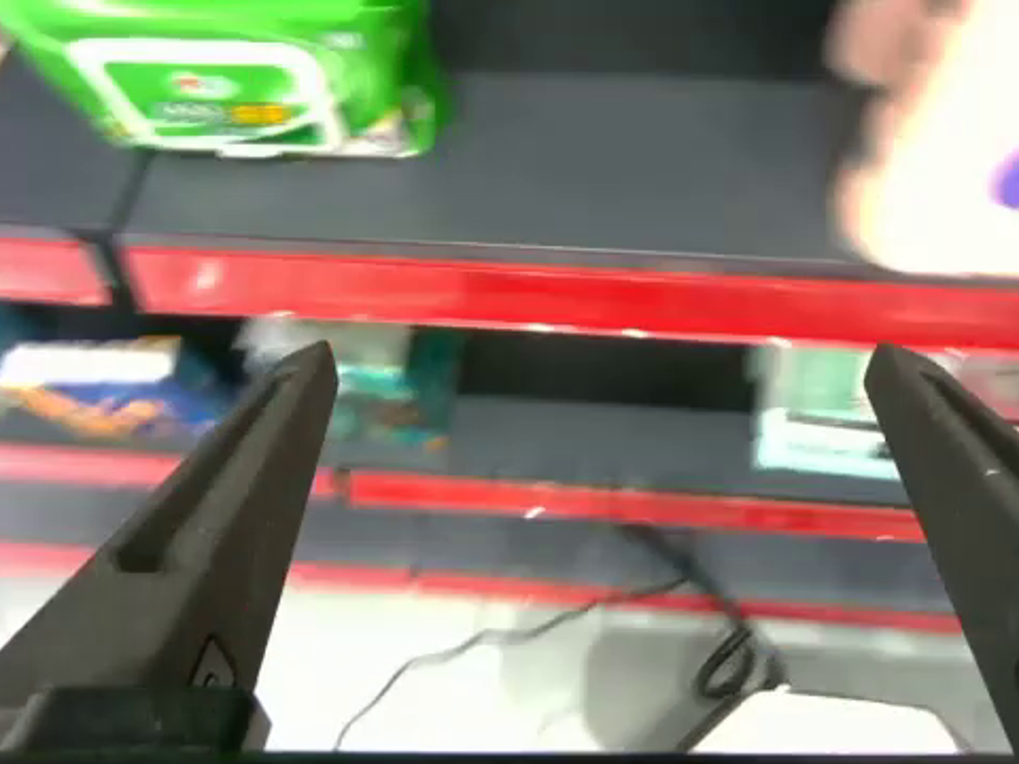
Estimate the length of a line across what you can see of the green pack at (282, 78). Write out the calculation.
Physical size ≈ 19.1 cm
Edge pixels: (47, 78), (438, 78)
Size in pixels = 438 − 47 = 391 px
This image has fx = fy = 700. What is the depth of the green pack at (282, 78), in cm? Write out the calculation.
Distance = focal length × physical size / size in pixels = 700 × 19.1 / 391 = 34.2 cm
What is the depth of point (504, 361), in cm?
76.5
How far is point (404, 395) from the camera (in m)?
0.60
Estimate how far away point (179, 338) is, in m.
0.66
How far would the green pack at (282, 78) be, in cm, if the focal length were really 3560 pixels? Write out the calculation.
Distance = focal length × physical size / size in pixels = 3560 × 19.1 / 391 = 173.9 cm
